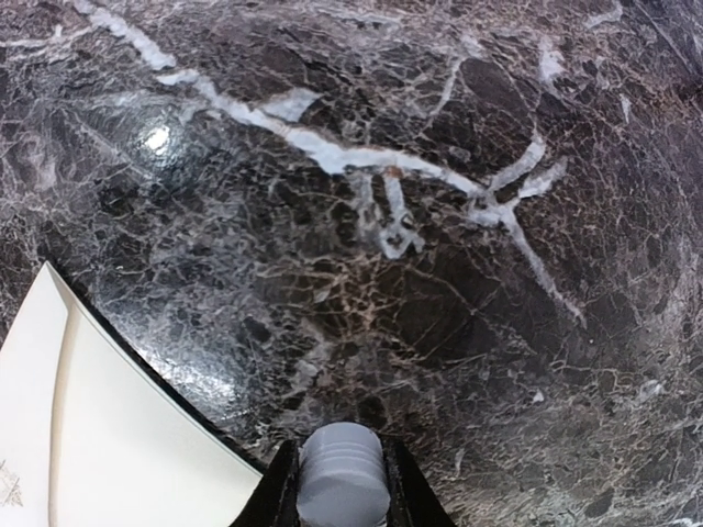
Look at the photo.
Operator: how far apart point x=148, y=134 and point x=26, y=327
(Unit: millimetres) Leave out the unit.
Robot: 72
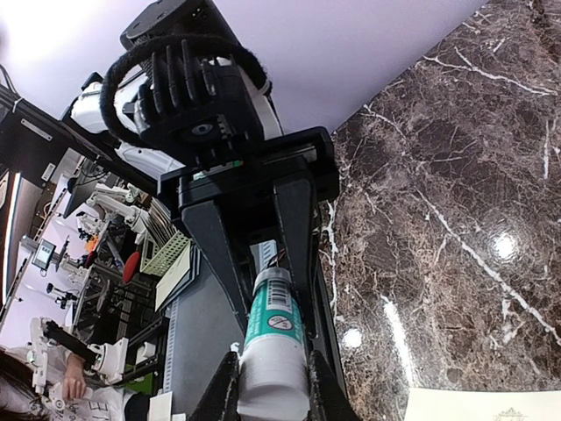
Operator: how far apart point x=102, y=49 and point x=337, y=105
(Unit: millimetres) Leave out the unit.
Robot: 492
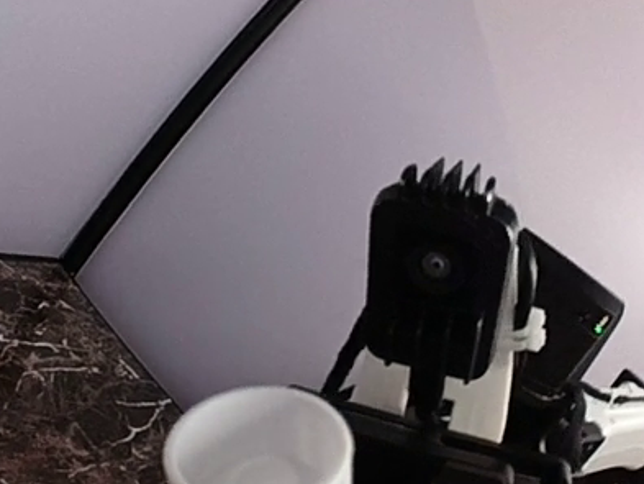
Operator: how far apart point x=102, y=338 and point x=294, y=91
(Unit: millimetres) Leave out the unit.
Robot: 478
